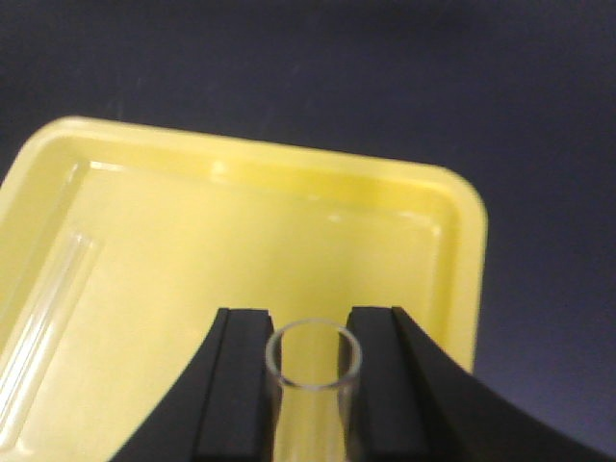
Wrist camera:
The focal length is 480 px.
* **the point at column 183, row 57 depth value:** 41 centimetres
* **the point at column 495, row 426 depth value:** 7 centimetres
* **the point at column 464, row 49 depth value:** 37 centimetres
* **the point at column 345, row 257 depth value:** 32 centimetres
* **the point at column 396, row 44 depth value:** 38 centimetres
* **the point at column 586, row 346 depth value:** 27 centimetres
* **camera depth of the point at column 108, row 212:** 36 centimetres
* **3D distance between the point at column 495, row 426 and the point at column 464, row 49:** 35 centimetres
